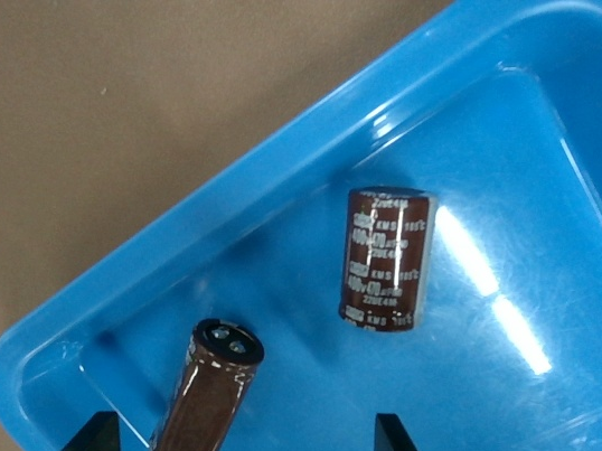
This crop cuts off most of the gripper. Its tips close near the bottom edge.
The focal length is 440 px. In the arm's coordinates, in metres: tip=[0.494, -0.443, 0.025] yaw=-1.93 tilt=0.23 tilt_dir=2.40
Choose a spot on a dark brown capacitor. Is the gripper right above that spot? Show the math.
Dark brown capacitor: at (224, 355)
Where the gripper would land: (256, 394)
Offset right in the picture ≈ -0.008 m
Offset up in the picture ≈ 0.032 m
Picture right, in the arm's axes = (cos(yaw), sin(yaw)) = (cos(-1.93), sin(-1.93)) = (-0.352, -0.936)
Picture up, in the arm's axes = (-sin(yaw), cos(yaw)) = (0.936, -0.352)
Move = offset right · picture right + offset up · picture up = -0.008 · (-0.352, -0.936) + 0.032 · (0.936, -0.352) = (0.033, -0.004) m
New position = tip + move = (0.494, -0.443) + (0.033, -0.004) = (0.527, -0.447) m
Length of the move = √(0.033² + (-0.004)²) = 0.033 m
Lined up (within 0.02 m)? 0.033 ≥ 0.02, so no
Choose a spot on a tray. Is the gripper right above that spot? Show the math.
Tray: at (496, 111)
Where the gripper would land: (256, 394)
Offset right in the picture ≈ 0.087 m
Offset up in the picture ≈ 0.116 m
Picture right, in the arm's axes = (cos(yaw), sin(yaw)) = (cos(-1.93), sin(-1.93)) = (-0.352, -0.936)
Picture up, in the arm's axes = (-sin(yaw), cos(yaw)) = (0.936, -0.352)
Move = offset right · picture right + offset up · picture up = 0.087 · (-0.352, -0.936) + 0.116 · (0.936, -0.352) = (0.078, -0.122) m
New position = tip + move = (0.494, -0.443) + (0.078, -0.122) = (0.572, -0.565) m
Length of the move = √(0.078² + (-0.122)²) = 0.145 m
Lined up (within 0.02 m)? 0.145 ≥ 0.02, so no
